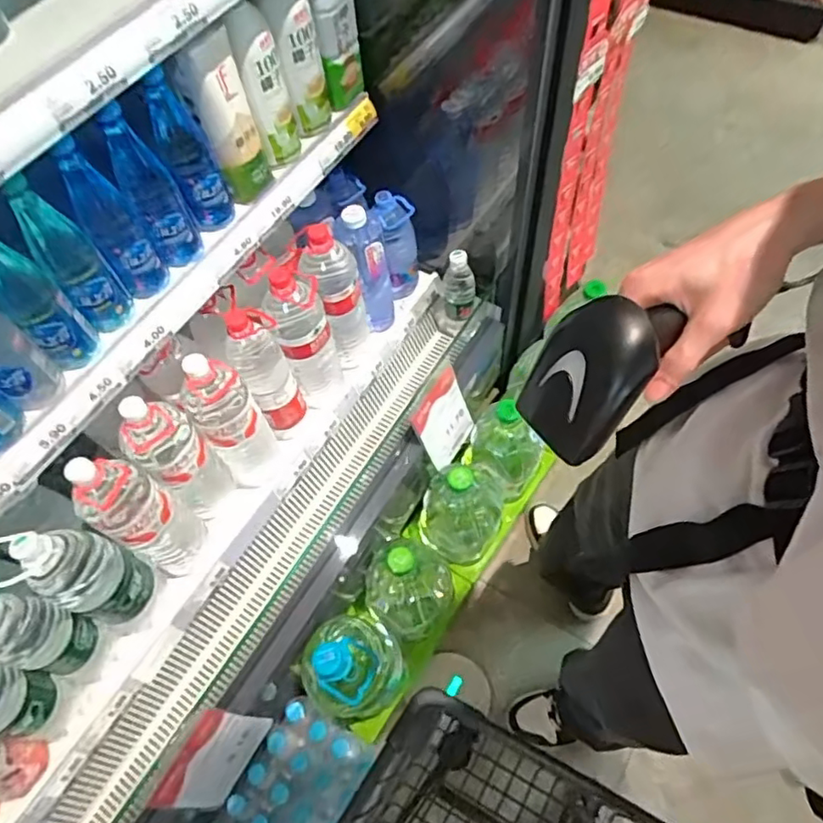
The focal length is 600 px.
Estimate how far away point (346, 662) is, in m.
1.016
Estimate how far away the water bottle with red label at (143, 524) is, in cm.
88.6
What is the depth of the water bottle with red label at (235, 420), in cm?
95.7
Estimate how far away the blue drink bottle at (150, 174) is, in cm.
74.1
